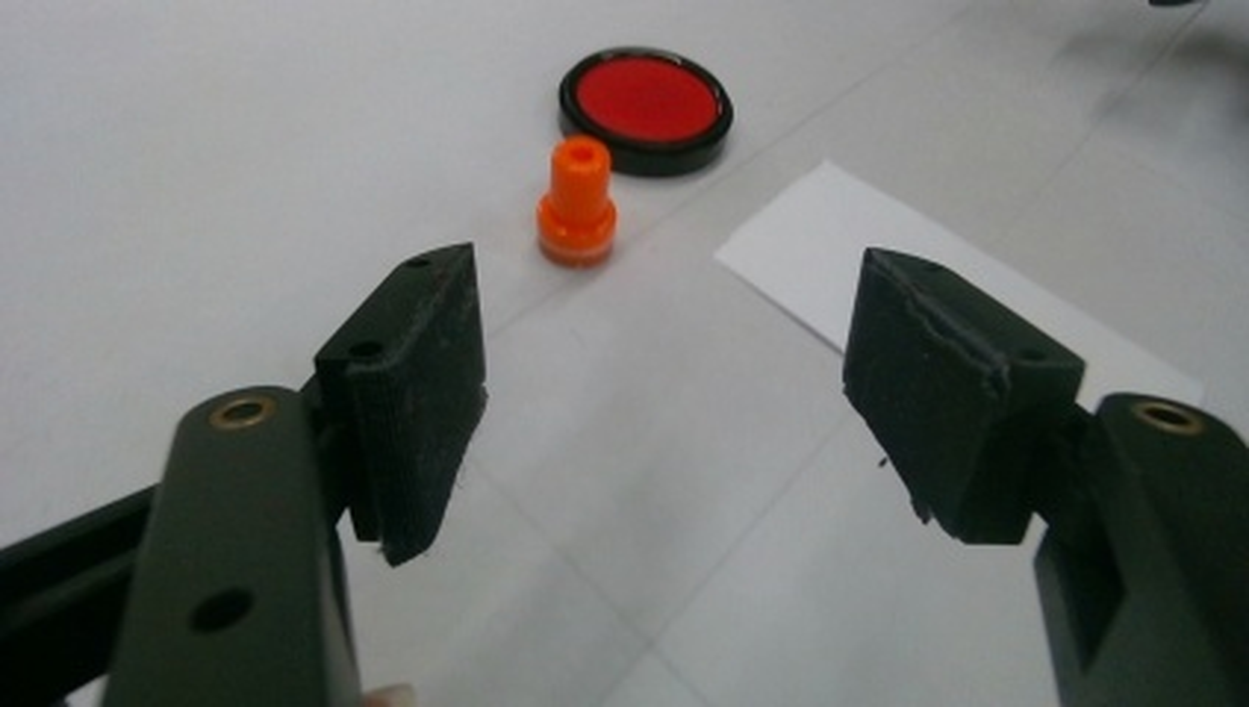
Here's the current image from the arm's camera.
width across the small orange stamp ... 0.023 m.
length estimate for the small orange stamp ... 0.039 m.
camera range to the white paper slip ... 0.231 m.
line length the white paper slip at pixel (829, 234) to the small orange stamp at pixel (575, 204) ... 0.097 m.
